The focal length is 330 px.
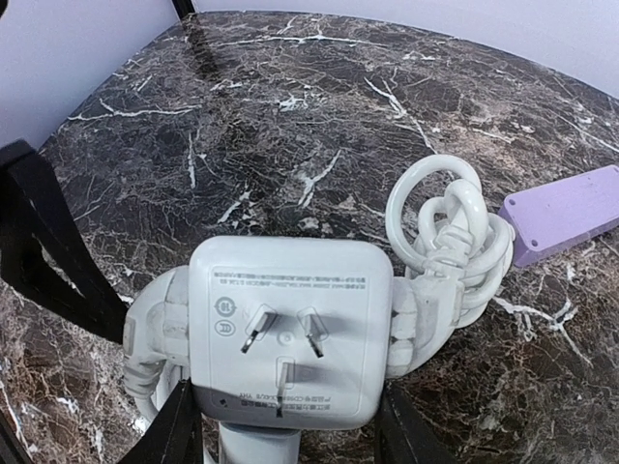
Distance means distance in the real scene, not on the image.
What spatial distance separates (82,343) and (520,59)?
0.619 metres

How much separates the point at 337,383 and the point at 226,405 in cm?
3.2

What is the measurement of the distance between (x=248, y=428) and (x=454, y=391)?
16.0 centimetres

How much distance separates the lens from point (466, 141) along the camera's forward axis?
28.6cm

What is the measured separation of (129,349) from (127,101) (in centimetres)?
45.0

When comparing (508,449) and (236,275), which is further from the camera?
(508,449)

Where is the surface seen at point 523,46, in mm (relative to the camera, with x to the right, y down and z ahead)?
(333, -278, 364)

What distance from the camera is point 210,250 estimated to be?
8.6 centimetres

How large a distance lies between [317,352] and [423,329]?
0.035 metres

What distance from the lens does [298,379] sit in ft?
0.275

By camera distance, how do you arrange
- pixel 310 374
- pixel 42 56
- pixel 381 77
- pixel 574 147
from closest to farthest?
pixel 310 374
pixel 574 147
pixel 381 77
pixel 42 56

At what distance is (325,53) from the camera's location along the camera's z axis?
39.6 cm

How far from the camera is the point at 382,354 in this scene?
0.276 feet

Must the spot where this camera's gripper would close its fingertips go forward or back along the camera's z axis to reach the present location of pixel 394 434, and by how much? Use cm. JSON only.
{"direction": "back", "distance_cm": 2.0}

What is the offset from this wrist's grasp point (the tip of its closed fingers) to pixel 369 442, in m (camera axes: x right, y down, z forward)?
(0.044, 0.081, 0.085)

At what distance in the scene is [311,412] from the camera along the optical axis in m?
0.084

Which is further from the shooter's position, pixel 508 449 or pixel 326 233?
pixel 326 233

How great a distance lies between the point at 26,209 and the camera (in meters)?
0.093

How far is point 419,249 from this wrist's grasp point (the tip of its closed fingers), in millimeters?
73

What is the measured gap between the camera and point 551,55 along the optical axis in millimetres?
344

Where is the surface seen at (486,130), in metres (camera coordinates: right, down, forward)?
(0.190, -0.105, 0.290)

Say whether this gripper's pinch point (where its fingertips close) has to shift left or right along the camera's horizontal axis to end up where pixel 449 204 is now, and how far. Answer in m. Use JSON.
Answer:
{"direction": "right", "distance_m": 0.054}

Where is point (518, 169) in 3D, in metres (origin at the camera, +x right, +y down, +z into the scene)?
(0.205, -0.059, 0.262)

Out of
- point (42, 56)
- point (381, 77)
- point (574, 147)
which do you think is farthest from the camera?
point (42, 56)

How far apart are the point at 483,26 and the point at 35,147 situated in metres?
0.748

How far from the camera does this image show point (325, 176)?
0.289 meters

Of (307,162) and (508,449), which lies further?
(307,162)
